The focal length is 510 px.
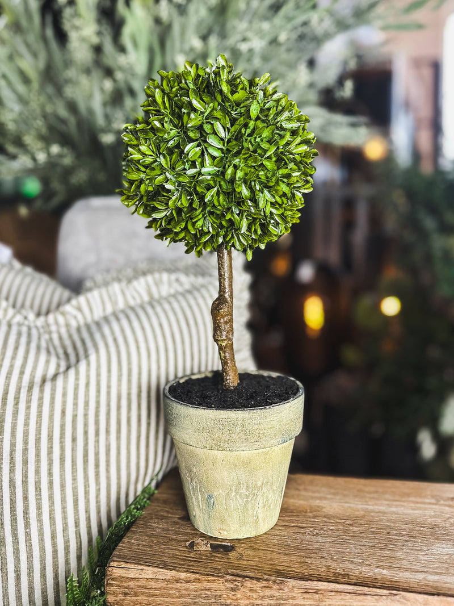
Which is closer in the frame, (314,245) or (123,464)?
(123,464)

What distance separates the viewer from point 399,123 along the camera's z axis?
3770 millimetres

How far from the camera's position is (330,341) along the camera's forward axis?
300 centimetres

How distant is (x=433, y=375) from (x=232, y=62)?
4.39 feet

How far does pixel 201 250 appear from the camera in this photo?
0.60 m

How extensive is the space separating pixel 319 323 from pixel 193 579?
2.40 metres

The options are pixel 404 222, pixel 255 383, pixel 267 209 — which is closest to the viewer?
pixel 267 209

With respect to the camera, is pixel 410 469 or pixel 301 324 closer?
pixel 410 469

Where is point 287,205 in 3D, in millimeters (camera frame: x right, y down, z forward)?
(70, -112, 586)

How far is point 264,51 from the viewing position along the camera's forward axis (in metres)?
1.39

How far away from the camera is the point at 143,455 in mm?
755

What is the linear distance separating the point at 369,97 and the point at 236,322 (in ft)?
10.7

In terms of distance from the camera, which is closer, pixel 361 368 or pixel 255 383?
pixel 255 383

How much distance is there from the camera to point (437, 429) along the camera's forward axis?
1826mm

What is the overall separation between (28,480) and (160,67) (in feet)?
3.77

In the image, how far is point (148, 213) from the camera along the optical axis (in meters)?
0.61

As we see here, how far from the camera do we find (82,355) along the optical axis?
740 mm

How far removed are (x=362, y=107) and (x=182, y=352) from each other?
3.42 metres

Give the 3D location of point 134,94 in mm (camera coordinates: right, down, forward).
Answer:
(-266, -597, 1457)

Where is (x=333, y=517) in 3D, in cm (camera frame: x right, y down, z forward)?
(14, 28, 67)

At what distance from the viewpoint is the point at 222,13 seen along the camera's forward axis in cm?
139

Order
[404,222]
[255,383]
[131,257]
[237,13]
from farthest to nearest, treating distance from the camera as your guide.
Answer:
[404,222]
[237,13]
[131,257]
[255,383]

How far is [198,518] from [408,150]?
260 cm
